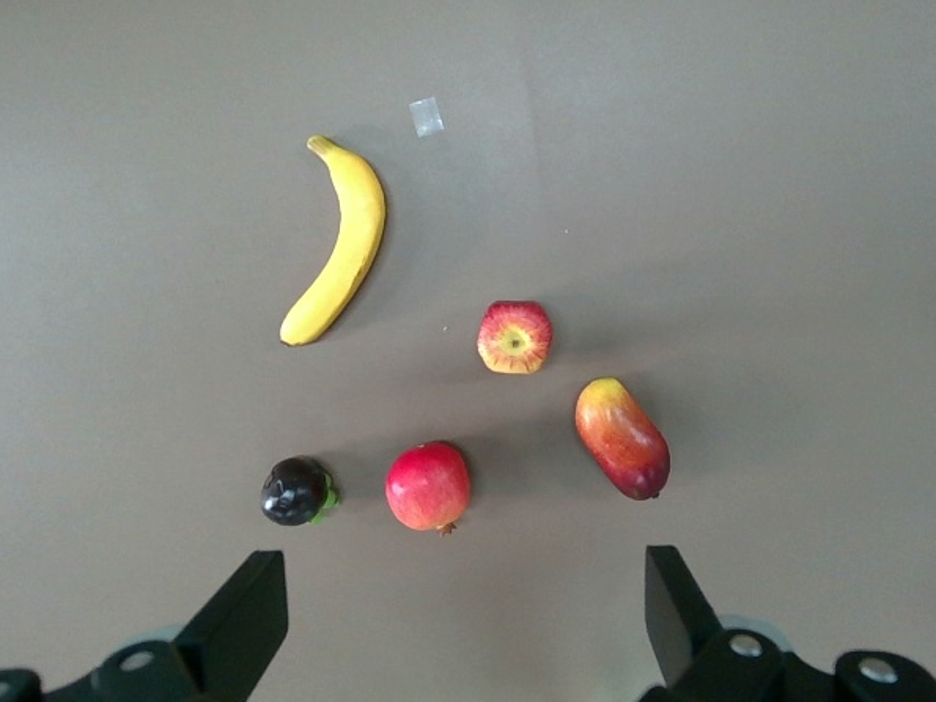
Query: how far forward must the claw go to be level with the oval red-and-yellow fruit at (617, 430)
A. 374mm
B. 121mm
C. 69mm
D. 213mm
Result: A
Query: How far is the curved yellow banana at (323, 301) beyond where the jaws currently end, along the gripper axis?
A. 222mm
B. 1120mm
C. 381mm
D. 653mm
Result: C
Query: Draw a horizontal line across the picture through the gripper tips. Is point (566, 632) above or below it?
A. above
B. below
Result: B
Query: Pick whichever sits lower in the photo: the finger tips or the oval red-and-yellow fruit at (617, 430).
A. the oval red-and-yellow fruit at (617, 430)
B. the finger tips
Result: B
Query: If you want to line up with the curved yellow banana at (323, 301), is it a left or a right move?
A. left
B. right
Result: A
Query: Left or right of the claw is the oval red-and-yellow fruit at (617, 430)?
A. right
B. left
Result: A
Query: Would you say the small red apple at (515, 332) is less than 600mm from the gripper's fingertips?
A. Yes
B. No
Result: A
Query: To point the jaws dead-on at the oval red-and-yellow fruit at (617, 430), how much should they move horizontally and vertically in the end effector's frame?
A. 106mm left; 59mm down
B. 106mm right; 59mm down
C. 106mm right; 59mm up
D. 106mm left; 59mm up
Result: B
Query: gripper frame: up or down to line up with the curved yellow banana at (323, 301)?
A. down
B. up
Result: B
